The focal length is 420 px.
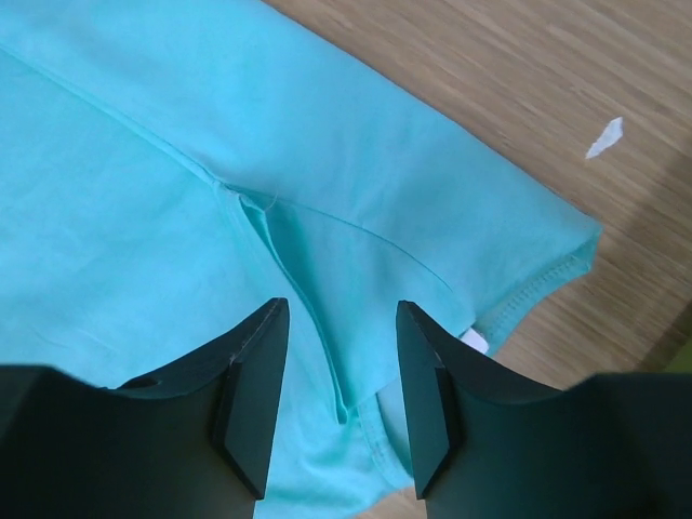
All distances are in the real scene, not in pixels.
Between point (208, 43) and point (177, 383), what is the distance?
26.4cm

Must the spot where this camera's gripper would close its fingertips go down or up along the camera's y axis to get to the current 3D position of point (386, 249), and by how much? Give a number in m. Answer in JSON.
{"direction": "up", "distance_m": 0.024}

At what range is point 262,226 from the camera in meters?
0.269

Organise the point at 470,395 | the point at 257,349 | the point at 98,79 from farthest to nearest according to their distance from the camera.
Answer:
1. the point at 98,79
2. the point at 257,349
3. the point at 470,395

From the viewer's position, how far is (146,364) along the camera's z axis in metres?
0.304

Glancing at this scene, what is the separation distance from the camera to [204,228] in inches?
11.28

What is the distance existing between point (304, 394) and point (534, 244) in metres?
0.180

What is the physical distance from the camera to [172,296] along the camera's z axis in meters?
0.296

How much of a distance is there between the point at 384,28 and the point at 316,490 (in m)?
0.309

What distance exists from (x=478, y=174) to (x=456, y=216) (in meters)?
0.029

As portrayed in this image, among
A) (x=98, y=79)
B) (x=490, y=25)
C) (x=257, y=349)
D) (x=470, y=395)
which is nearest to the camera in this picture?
(x=470, y=395)

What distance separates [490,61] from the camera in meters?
0.255

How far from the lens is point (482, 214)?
0.264 m

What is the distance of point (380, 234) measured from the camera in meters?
0.272

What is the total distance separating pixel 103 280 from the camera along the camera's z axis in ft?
0.987

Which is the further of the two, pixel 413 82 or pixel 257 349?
pixel 413 82

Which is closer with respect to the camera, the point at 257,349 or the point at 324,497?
the point at 257,349

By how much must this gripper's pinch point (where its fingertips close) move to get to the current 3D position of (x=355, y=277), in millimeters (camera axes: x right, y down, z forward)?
(8, -6, 127)

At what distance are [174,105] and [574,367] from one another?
1.023 feet

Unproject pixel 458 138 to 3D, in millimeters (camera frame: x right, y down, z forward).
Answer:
(69, -74, 261)

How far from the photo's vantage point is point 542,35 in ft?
0.819

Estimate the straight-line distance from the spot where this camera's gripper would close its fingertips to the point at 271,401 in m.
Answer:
0.041

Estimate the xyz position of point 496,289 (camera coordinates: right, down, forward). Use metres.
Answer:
(0.093, 0.019, 0.265)

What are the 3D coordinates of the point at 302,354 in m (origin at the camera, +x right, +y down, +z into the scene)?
(-0.031, 0.064, 0.287)

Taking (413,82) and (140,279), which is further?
(140,279)

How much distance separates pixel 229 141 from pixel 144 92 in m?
0.068

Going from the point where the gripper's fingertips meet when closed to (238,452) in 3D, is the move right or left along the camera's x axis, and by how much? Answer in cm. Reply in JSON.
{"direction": "left", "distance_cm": 1.9}
